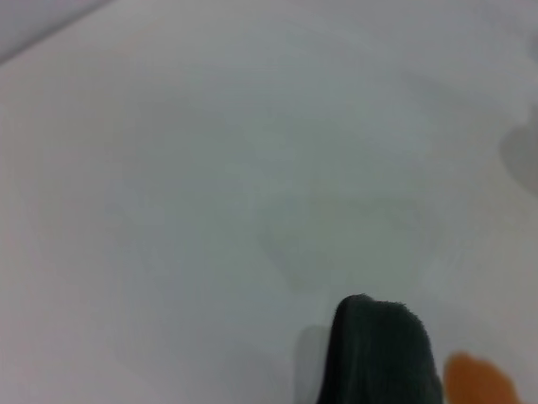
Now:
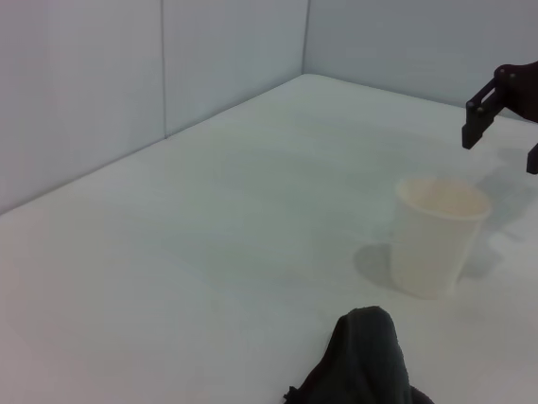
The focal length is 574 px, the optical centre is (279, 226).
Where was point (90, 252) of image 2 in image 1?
[148, 118]
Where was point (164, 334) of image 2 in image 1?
[247, 257]
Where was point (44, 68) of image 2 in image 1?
out of view
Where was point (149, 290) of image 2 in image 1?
[227, 186]
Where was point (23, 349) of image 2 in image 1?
[69, 268]
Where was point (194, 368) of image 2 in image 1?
[288, 314]
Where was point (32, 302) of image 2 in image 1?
[78, 193]
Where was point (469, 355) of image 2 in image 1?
out of view
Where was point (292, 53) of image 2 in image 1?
out of view
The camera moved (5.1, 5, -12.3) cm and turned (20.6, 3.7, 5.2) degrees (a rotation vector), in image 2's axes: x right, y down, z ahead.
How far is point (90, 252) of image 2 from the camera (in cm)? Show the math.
In image 1: (148, 118)
Lens distortion: small
With the camera's turn undone = (148, 118) rotated by (-20.6, -3.7, -5.2) degrees = (108, 341)
Parallax in y = 341 - 252 = 89 px
Pixels from centre = 341 - 226 = 115 px
Depth = (focal length * move down - pixels from centre * move ahead) / parallax = (574 * 5 - 115 * (-12.3)) / 89 = (2870 - (-1414.5)) / 89 = 4284.5 / 89 = 48.1 cm
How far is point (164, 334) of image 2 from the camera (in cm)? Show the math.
In image 1: (247, 257)
Lens distortion: small
With the camera's turn undone = (247, 257) rotated by (-20.6, -3.7, -5.2) degrees = (218, 484)
Parallax in y = 484 - 334 = 150 px
Pixels from centre = 484 - 226 = 258 px
Depth = (focal length * move down - pixels from centre * move ahead) / parallax = (574 * 5 - 258 * (-12.3)) / 150 = (2870 - (-3173.4)) / 150 = 6043.4 / 150 = 40.3 cm
